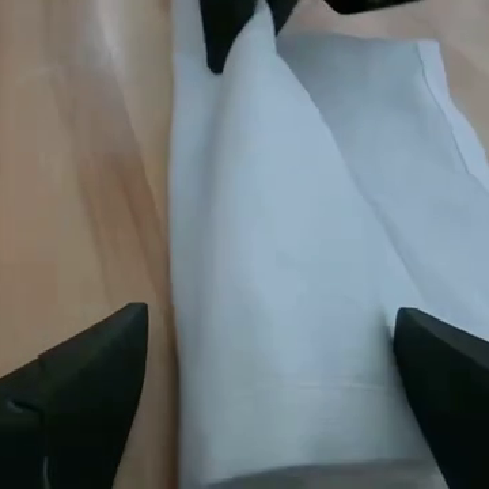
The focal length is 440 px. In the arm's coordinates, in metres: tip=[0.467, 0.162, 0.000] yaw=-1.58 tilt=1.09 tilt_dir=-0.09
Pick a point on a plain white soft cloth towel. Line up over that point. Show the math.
Plain white soft cloth towel: at (348, 218)
Spot straight below the gripper: (278, 320)
Offset right in the image ≈ 0.022 m
Offset up in the image ≈ 0.033 m
Image right, in the arm's axes = (cos(yaw), sin(yaw)) = (cos(-1.58), sin(-1.58)) = (-0.009, -1.000)
Image up, in the arm's axes = (-sin(yaw), cos(yaw)) = (1.000, -0.009)
Move = offset right × image right + offset up × image up = 0.022 × (-0.009, -1.000) + 0.033 × (1.000, -0.009) = (0.033, -0.022) m
New position = tip + move = (0.467, 0.162) + (0.033, -0.022) = (0.500, 0.140) m
Distance to move = √(0.033² + (-0.022)²) = 0.040 m
Lined up to begin with (within 0.02 m)? 0.040 ≥ 0.02, so no
